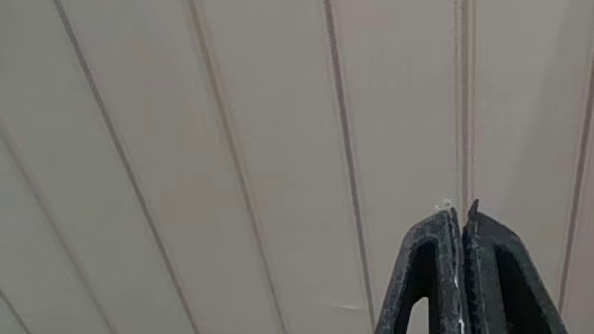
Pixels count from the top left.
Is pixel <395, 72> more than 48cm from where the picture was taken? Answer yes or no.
Yes.
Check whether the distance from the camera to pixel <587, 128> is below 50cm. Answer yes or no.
No.
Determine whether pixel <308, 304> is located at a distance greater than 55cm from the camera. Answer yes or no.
Yes.
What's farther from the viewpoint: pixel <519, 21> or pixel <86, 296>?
pixel <86, 296>
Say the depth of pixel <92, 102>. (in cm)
72.7
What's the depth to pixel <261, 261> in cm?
83.5
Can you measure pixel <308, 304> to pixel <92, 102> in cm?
33.5
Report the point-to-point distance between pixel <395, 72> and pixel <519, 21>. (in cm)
11.6
